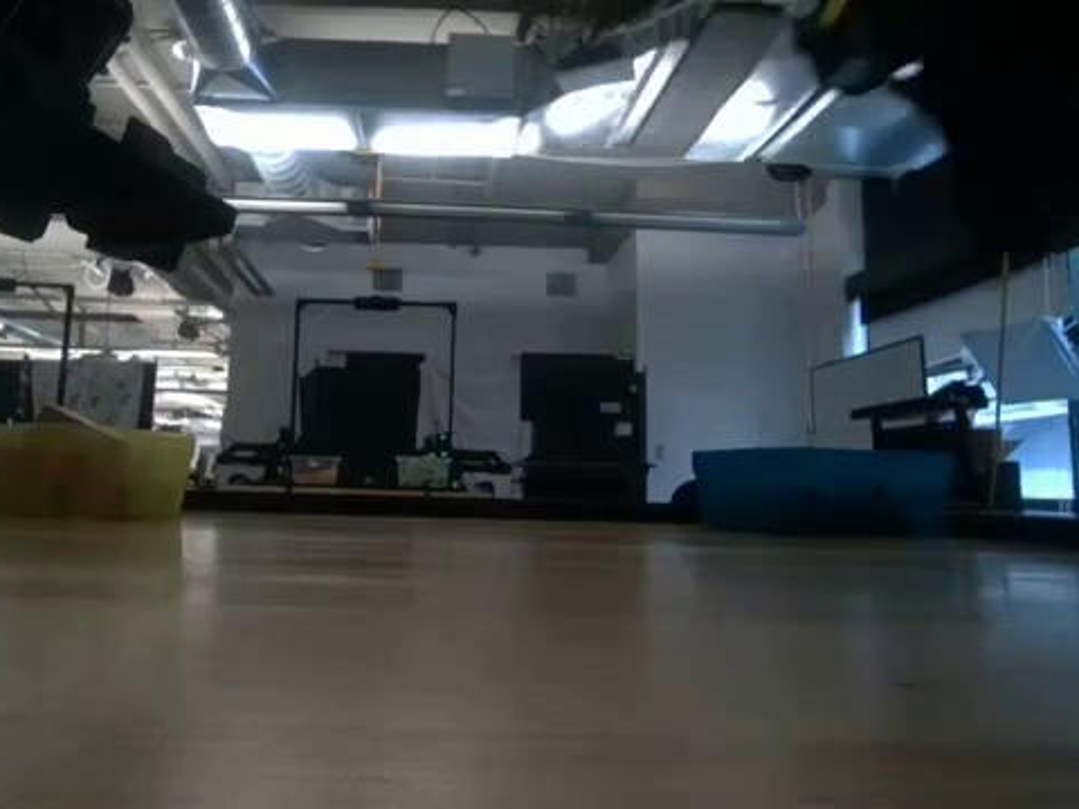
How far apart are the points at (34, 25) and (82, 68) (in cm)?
2.8
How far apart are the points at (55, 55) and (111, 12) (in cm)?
3.0
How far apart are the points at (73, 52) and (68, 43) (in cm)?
0.4
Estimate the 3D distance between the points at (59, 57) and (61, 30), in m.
0.011
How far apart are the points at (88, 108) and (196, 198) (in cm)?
8.3
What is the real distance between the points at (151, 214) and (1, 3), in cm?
9.0
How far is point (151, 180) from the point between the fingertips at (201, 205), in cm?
2.1
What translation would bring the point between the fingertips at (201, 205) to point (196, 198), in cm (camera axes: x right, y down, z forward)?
-0.8, -0.8, 1.8
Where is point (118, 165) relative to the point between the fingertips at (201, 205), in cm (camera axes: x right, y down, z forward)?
-2.3, -0.9, -1.7
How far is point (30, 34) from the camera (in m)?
0.290
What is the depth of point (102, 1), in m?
0.303
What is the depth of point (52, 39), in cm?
29.8
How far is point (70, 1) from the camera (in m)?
0.293
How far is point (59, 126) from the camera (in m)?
0.254
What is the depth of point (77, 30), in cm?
30.3
